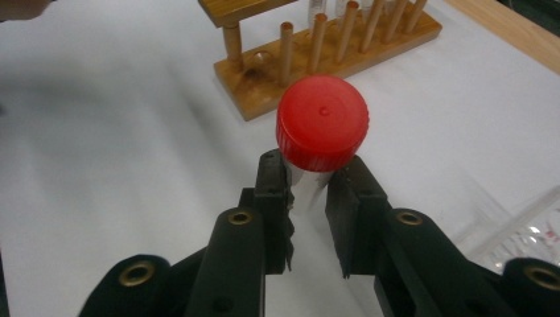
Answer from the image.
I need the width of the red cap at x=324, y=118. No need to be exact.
17 millimeters
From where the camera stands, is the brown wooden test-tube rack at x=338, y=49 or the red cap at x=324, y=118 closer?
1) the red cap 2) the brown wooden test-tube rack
1) the red cap
